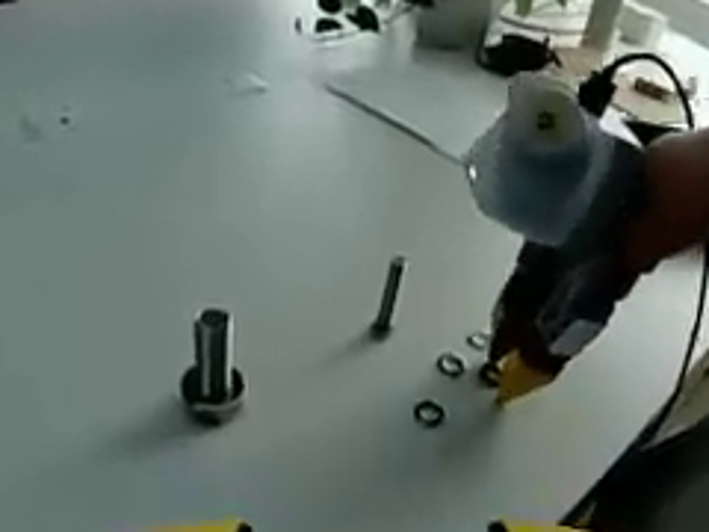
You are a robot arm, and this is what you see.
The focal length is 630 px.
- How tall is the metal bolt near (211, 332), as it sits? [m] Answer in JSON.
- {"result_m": 0.067}
